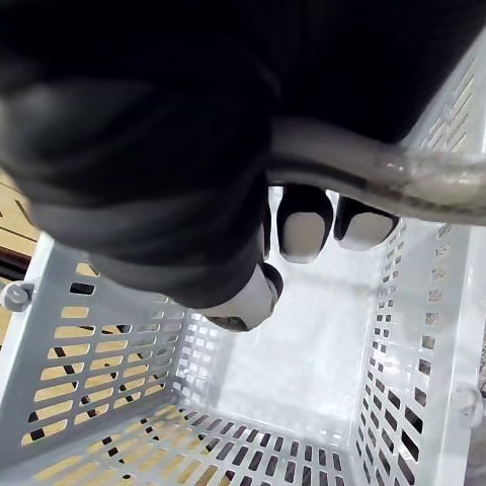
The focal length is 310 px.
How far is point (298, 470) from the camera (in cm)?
26.9
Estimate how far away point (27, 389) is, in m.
0.203
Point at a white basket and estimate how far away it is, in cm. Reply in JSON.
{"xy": [332, 395], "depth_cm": 33.2}
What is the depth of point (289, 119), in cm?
5.9
